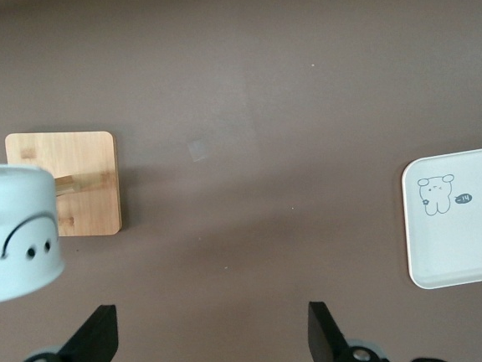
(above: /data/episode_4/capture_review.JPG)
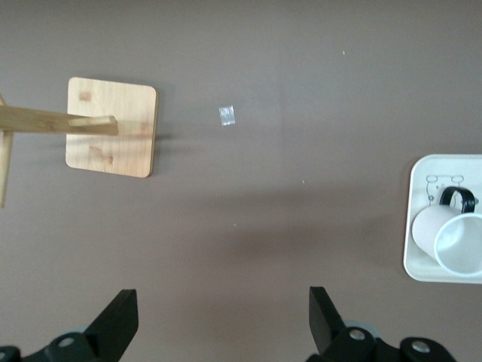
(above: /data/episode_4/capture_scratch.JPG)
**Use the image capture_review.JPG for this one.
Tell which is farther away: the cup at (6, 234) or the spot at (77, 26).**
The more distant is the spot at (77, 26).

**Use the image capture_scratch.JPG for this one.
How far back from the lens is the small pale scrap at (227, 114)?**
That's 0.503 m.

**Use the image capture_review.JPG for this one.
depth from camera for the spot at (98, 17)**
It's roughly 0.473 m from the lens.

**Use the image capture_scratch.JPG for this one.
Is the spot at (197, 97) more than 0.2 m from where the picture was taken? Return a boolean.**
true

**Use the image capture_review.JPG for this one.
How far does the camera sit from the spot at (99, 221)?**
Estimated at 0.495 m.

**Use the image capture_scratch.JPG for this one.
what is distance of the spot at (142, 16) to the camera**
I'd say 0.493 m.

